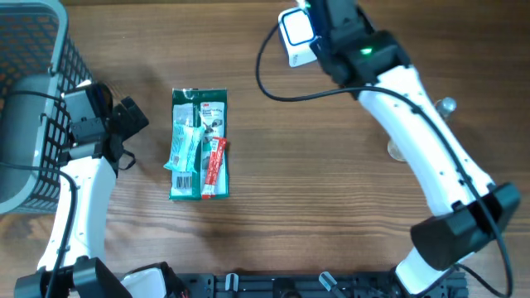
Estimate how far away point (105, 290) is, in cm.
41.1
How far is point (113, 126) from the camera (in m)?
0.68
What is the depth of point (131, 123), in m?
0.74
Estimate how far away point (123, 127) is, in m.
0.74
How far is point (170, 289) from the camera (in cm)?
70.7
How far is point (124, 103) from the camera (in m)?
0.75
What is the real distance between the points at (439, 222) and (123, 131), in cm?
58.1
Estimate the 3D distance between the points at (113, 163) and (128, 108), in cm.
20.8
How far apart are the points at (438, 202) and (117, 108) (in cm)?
58.2
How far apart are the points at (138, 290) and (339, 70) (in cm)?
43.7
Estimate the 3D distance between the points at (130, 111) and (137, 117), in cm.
1.9
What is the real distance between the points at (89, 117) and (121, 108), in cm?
13.0
